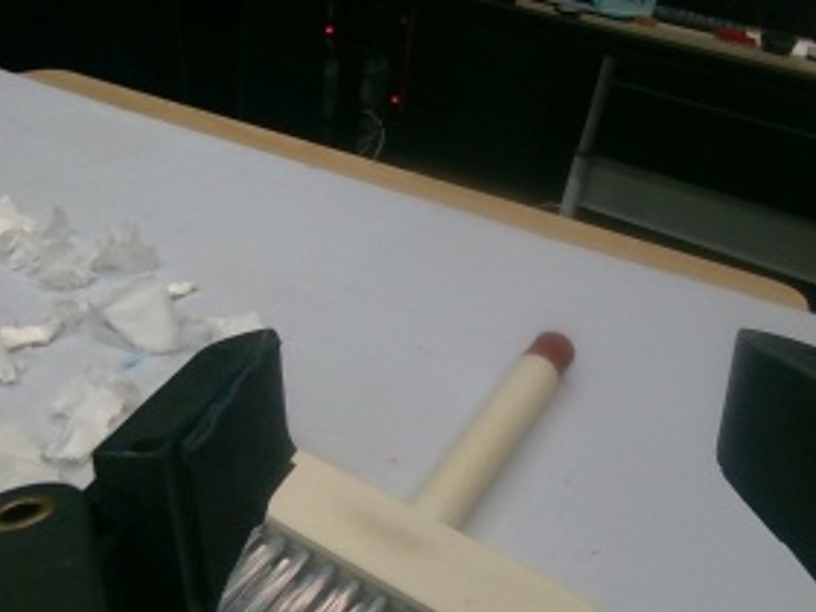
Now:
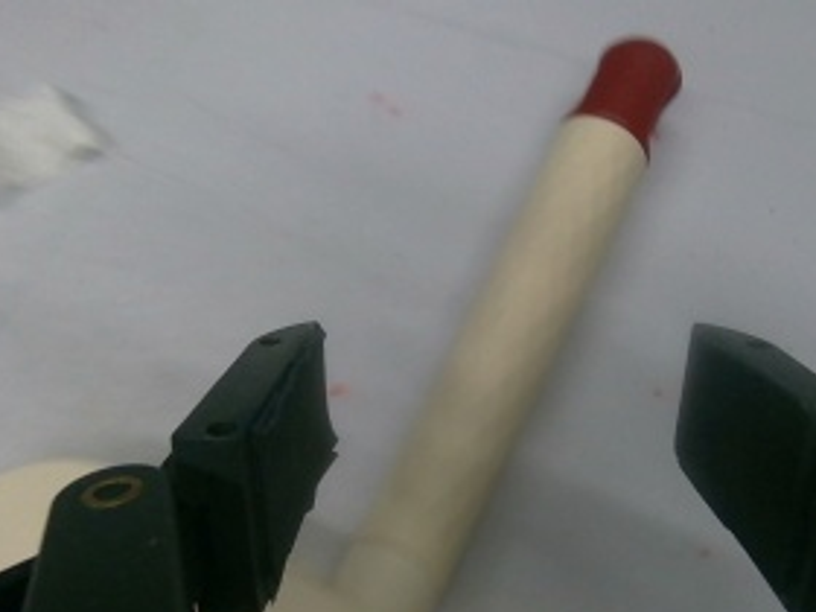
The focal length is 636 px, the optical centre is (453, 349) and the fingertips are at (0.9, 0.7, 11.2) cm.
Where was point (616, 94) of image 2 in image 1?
[545, 349]
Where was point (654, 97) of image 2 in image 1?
[564, 353]
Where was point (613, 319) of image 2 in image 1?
[542, 445]
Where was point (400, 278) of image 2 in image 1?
[429, 417]
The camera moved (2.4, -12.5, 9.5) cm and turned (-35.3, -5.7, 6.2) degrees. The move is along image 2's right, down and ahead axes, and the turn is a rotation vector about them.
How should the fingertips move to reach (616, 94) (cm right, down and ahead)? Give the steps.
In image 1: (545, 349)
Lens distortion: small
Corrected for the turn = (545, 349) rotated by (35.3, 5.7, -6.2) degrees = (616, -125)
Shift in y = -125 − 94 = -219 px
Pixels from centre = -125 − 349 = -474 px
Depth = (focal length × move down − pixels from centre × move ahead) ÷ shift = (636 × (-12.5) − (-474) × 9.5) ÷ (-219) = (-7950 − (-4503)) ÷ (-219) = -3447 ÷ (-219) = 15.7 cm
Right of the camera = (x − centre x) × depth ÷ focal length = (616 − 453) × 15.7 ÷ 636 = 4.0 cm
Down from the camera = (y − centre y) × depth ÷ focal length = (94 − 349) × 15.7 ÷ 636 = -6.3 cm
From the fingertips = (right, down, depth) − fingertips = (4.0, -6.3, 15.7) − (0.9, 0.7, 11.2) = (3.1, -7.0, 4.5) cm
If I closed now, would that point be between the fingertips? no
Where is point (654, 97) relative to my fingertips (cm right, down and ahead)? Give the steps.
In image 1: (564, 353)
Lens distortion: small
Corrected for the turn = (564, 353) rotated by (35.3, 5.7, -6.2) degrees = (641, -123)
Shift in y = -123 − 97 = -220 px
Pixels from centre = -123 − 349 = -472 px
Depth = (focal length × move down − pixels from centre × move ahead) ÷ shift = (636 × (-12.5) − (-472) × 9.5) ÷ (-220) = (-7950 − (-4484)) ÷ (-220) = -3466 ÷ (-220) = 15.8 cm
Right of the camera = (x − centre x) × depth ÷ focal length = (654 − 453) × 15.8 ÷ 636 = 5.0 cm
Down from the camera = (y − centre y) × depth ÷ focal length = (97 − 349) × 15.8 ÷ 636 = -6.3 cm
From the fingertips = (right, down, depth) − fingertips = (5.0, -6.3, 15.8) − (0.9, 0.7, 11.2) = (4.1, -7.0, 4.6) cm
If I closed now, would that point be between the fingertips? no
